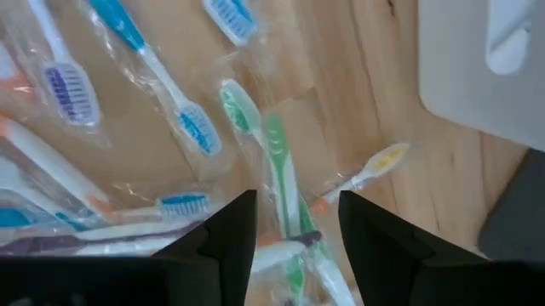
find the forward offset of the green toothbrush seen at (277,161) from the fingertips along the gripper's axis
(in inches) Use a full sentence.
Only counting the approach direction, the green toothbrush seen at (277,161) is forward of the fingertip plane by 2.5 in.
